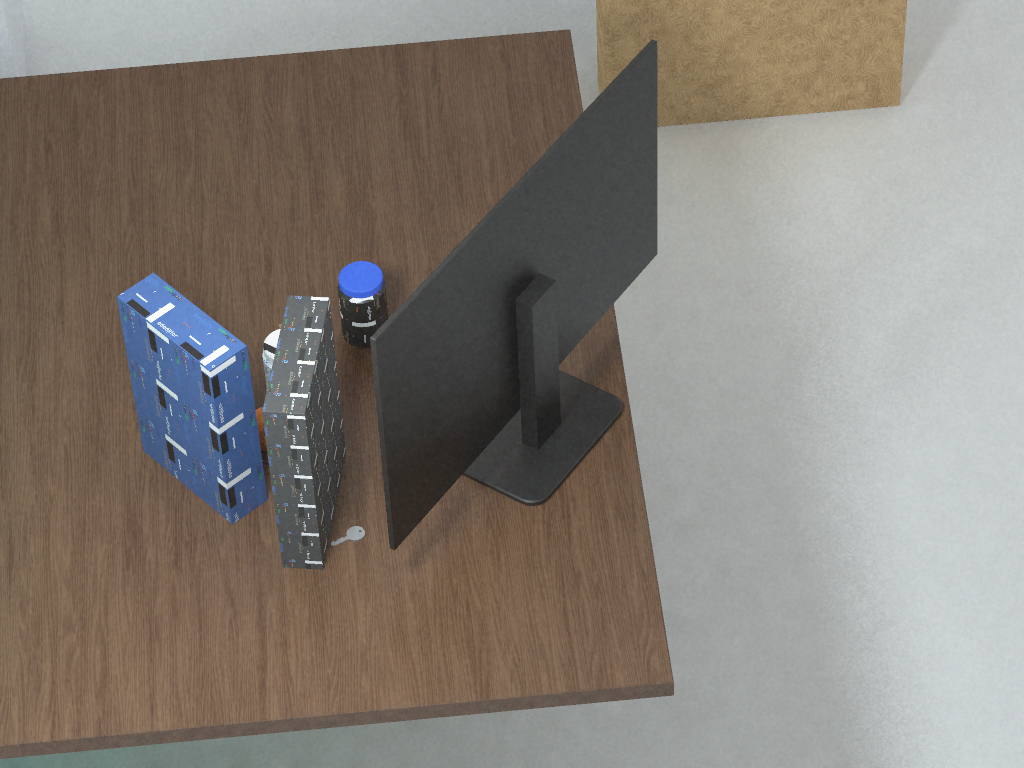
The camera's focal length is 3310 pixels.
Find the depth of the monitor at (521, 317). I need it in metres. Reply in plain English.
About 4.2 meters from the camera.
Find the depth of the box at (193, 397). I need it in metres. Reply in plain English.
About 4.1 meters from the camera.
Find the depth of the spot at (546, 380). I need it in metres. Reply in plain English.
About 4.3 meters from the camera.
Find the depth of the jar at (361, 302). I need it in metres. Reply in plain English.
About 4.4 meters from the camera.
